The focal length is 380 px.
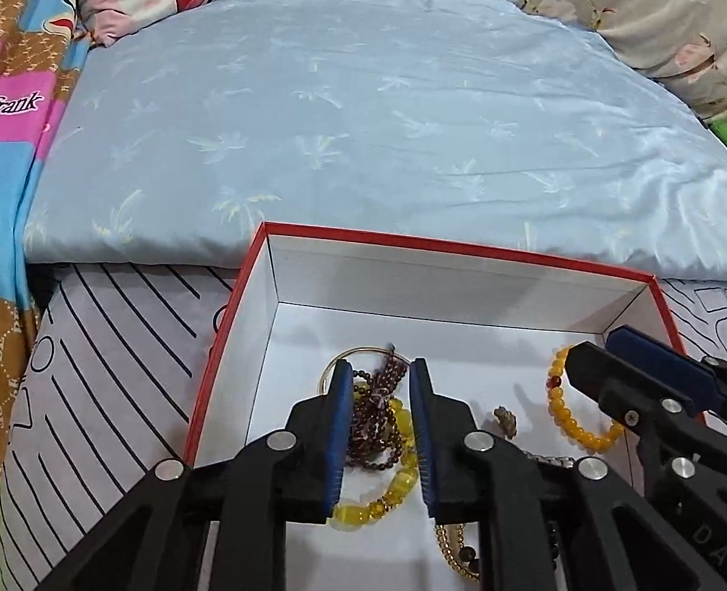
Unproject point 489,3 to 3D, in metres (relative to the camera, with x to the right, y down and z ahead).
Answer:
(0.285, -0.672, 0.636)

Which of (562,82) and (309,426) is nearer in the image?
(309,426)

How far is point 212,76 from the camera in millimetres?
322

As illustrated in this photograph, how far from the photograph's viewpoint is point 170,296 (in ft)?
0.703

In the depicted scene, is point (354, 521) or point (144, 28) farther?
point (144, 28)

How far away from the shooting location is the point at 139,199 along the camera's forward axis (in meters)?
0.211

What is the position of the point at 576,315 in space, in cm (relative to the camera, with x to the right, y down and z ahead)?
(13.4, 1.4, 20.9)

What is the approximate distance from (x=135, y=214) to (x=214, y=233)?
0.197ft

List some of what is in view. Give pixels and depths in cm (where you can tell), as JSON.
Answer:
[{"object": "yellow bead bracelet", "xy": [383, 504]}, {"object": "dark purple bead string", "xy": [380, 418]}, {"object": "blue blanket", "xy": [380, 119], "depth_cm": 29.2}]

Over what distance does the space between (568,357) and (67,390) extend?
0.260 meters

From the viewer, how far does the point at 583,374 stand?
118mm

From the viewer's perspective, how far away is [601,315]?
207 mm

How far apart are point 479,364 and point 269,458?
6.33 inches

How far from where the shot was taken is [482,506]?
0.212 ft

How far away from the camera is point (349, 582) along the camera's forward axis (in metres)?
0.135

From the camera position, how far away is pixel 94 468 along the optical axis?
5.75 inches

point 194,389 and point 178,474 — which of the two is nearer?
point 178,474

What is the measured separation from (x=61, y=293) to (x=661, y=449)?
12.91 inches
